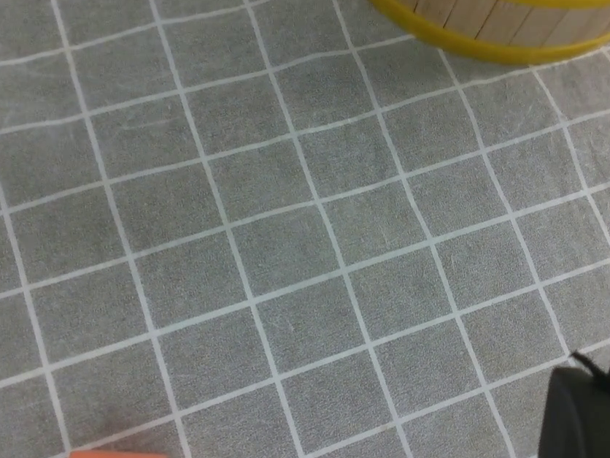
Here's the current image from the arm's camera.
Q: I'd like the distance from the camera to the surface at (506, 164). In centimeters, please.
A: The camera is 36.6 centimeters from the surface at (506, 164).
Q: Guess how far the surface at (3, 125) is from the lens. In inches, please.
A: The surface at (3, 125) sits about 13.4 inches away.
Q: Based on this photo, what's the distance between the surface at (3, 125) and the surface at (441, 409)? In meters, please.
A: About 0.259 meters apart.
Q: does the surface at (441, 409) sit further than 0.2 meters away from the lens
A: Yes.
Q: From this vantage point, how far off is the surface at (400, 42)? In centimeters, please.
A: Estimated at 38.2 centimeters.
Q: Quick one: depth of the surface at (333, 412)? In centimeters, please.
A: About 31.3 centimeters from the camera.
